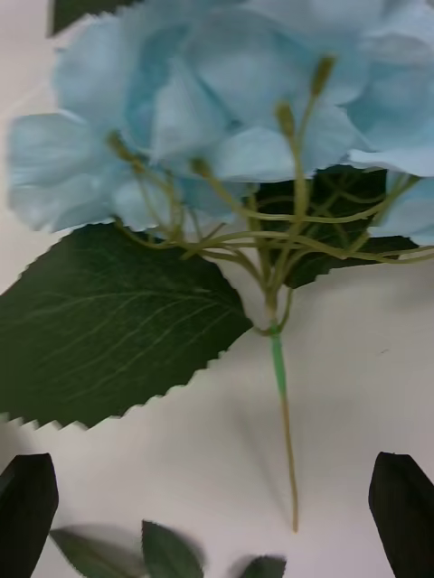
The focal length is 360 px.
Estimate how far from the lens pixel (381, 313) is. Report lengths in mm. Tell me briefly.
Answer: Measured from the camera, pixel (381, 313) is 186 mm away.
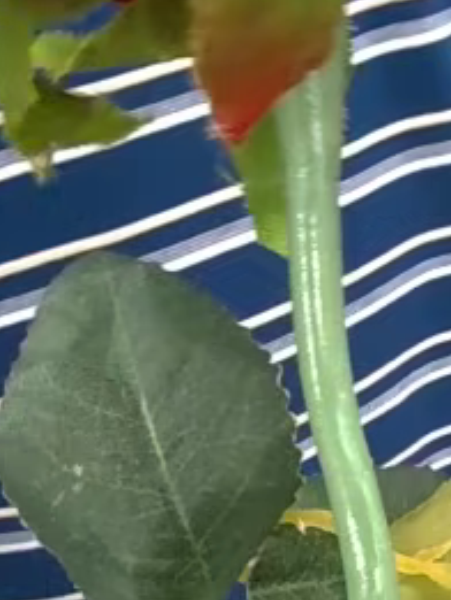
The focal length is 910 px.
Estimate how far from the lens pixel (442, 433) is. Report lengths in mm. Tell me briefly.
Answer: Measured from the camera, pixel (442, 433) is 329 mm away.
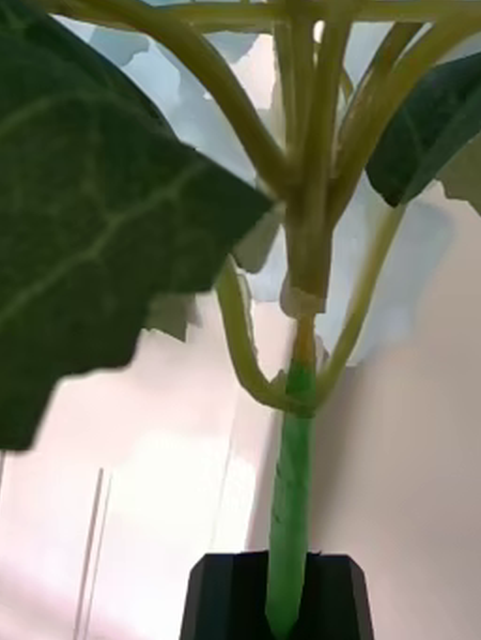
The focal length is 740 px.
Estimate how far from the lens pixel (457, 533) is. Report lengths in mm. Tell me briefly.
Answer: Measured from the camera, pixel (457, 533) is 238 mm away.
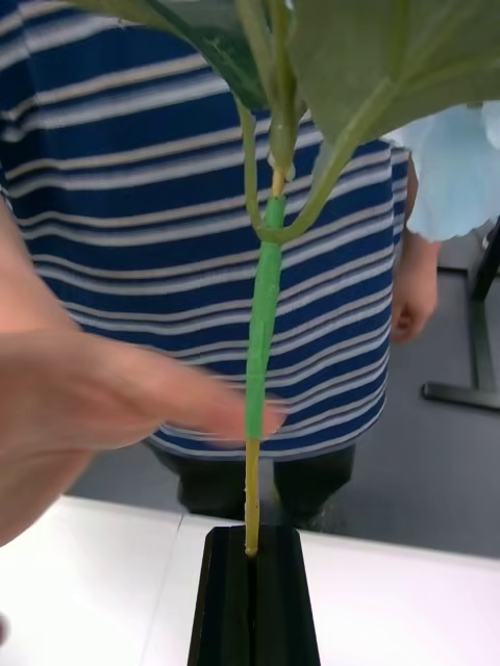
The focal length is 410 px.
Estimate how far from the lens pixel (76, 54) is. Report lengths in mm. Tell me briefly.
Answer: Measured from the camera, pixel (76, 54) is 247 mm away.
